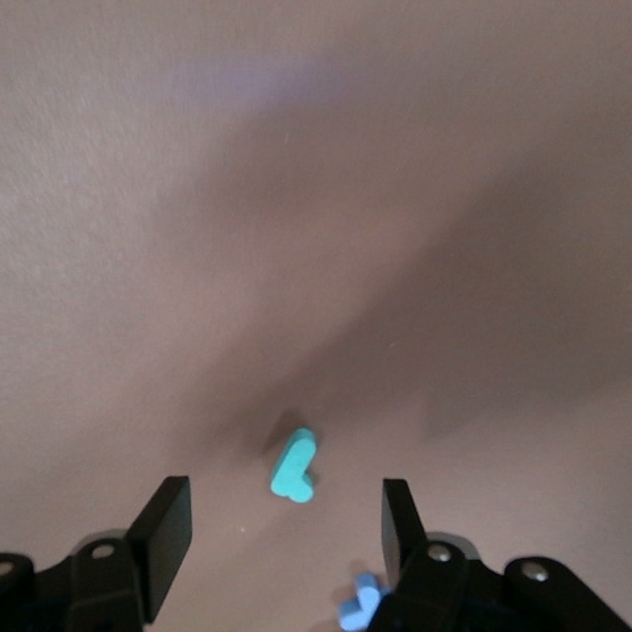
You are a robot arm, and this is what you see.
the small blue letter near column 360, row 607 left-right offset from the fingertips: 0.027 meters to the right
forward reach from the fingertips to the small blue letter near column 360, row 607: 0.041 meters
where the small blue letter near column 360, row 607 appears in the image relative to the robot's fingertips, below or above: below
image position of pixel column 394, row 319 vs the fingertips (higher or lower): higher
